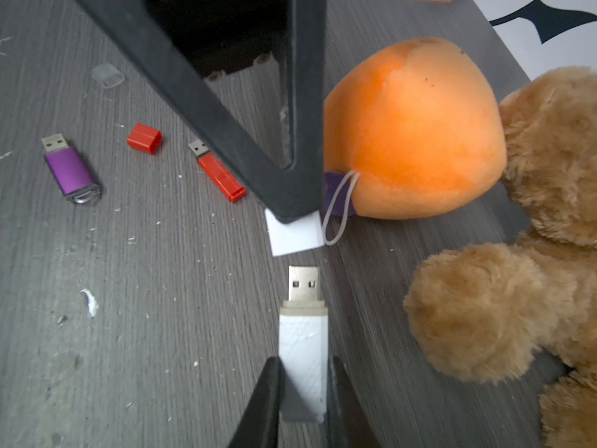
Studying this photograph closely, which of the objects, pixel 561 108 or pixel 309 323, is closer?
pixel 309 323

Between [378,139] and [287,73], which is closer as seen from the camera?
[287,73]

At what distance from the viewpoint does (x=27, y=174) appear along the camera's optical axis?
0.535ft

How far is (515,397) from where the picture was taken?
167 millimetres

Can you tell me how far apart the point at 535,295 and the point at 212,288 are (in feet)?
0.552

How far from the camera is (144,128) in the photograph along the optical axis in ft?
0.610

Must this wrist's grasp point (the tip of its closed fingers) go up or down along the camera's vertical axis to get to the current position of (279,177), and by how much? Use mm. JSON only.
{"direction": "up", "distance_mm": 64}

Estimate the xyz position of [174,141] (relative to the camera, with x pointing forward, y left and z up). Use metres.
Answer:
(0.195, 0.094, 0.058)

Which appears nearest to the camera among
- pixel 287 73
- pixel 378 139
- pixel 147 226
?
pixel 287 73

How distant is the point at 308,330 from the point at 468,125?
0.124 metres

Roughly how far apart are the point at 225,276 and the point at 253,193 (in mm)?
98

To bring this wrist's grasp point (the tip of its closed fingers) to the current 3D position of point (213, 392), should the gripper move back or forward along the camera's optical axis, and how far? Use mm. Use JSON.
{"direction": "forward", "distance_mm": 40}

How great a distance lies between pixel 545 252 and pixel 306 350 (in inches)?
7.45

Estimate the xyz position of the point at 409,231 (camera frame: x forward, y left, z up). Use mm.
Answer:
(205, -92, -6)

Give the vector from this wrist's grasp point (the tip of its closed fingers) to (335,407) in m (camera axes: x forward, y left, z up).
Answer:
(-0.019, -0.008, 0.000)

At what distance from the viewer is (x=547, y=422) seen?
6.31 inches

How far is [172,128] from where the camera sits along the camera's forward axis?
0.199m

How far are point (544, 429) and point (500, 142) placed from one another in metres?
0.178

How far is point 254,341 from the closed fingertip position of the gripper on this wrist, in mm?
63

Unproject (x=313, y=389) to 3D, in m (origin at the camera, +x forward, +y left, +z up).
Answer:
(0.086, -0.005, -0.054)

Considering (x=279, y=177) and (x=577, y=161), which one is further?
(x=577, y=161)

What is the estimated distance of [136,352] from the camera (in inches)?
5.34

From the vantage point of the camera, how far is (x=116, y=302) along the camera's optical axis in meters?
0.144

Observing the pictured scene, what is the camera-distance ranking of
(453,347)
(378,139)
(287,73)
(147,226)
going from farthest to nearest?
1. (147,226)
2. (378,139)
3. (453,347)
4. (287,73)

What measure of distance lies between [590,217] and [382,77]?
14.6cm

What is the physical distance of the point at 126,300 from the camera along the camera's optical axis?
145 mm

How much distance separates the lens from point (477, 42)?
39.0cm
